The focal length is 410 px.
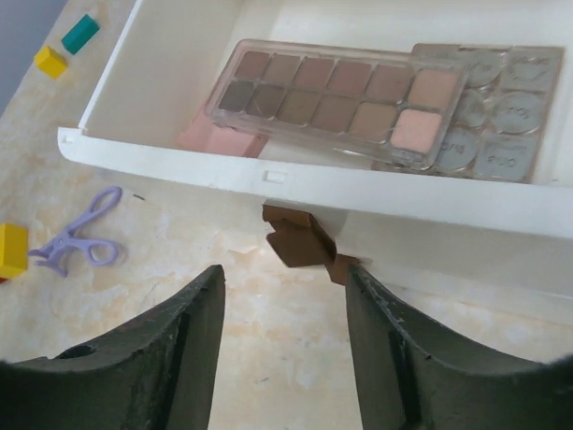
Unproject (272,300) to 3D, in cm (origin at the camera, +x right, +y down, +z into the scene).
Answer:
(-1.0, 6.2, 29.3)

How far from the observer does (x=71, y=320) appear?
37.2 centimetres

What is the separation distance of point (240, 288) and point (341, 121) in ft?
0.539

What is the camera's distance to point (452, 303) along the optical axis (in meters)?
0.241

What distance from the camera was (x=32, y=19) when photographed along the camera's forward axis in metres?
0.610

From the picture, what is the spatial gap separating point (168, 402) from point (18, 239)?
439mm

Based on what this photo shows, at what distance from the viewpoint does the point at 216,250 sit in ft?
1.080

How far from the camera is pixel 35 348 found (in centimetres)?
38.0

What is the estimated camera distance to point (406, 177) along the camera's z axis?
0.392 ft

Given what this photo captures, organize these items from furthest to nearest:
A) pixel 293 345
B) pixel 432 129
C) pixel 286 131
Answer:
pixel 293 345 → pixel 286 131 → pixel 432 129

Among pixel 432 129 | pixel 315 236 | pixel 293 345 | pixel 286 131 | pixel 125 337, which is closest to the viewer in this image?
pixel 125 337

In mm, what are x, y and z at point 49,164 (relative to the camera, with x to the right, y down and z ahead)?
(-275, -59, 472)

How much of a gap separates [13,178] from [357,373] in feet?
1.708

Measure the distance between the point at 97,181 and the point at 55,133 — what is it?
0.121 metres

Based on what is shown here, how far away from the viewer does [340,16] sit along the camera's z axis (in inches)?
9.11

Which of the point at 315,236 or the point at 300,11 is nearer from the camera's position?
the point at 315,236

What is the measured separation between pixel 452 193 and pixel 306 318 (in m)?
0.186

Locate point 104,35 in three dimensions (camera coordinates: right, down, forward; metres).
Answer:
(-0.232, -0.229, 0.518)

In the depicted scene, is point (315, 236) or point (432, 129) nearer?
point (315, 236)

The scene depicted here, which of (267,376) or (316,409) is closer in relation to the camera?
(316,409)

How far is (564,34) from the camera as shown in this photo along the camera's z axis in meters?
0.169

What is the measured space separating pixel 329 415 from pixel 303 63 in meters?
0.210

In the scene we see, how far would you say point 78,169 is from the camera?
1.460 ft
